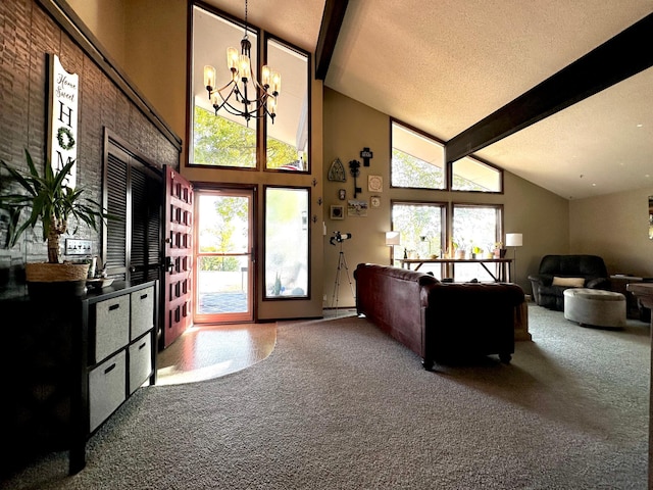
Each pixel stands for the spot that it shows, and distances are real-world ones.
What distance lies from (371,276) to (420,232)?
228 cm

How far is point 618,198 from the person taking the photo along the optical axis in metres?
5.65

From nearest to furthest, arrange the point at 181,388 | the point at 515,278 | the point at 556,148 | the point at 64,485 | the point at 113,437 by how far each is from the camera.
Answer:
1. the point at 64,485
2. the point at 113,437
3. the point at 181,388
4. the point at 556,148
5. the point at 515,278

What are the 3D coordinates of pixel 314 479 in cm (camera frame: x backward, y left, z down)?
(-134, 5, 105)

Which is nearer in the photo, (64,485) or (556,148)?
(64,485)

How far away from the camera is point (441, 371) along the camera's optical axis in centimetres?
255

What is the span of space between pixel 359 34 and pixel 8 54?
3632mm

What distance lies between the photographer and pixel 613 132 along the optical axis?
4.07 meters

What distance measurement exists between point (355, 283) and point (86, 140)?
152 inches

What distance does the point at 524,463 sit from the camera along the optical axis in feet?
4.71

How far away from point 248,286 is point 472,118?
4376 millimetres

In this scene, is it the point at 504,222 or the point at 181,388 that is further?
the point at 504,222

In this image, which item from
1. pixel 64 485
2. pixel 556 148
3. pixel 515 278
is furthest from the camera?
pixel 515 278

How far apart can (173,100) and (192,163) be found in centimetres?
89

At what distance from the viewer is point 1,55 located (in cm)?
136

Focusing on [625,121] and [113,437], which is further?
[625,121]

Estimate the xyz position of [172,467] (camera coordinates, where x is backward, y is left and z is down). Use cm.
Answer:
(-142, 73, 106)

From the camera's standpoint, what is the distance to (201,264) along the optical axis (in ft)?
14.0

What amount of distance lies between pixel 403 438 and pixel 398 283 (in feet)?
5.38

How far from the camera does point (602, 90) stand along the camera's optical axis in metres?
3.18

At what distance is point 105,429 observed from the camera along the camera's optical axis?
1740mm

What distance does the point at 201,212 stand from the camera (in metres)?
4.31

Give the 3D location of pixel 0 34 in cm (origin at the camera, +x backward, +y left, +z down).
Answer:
(-135, 148, -96)
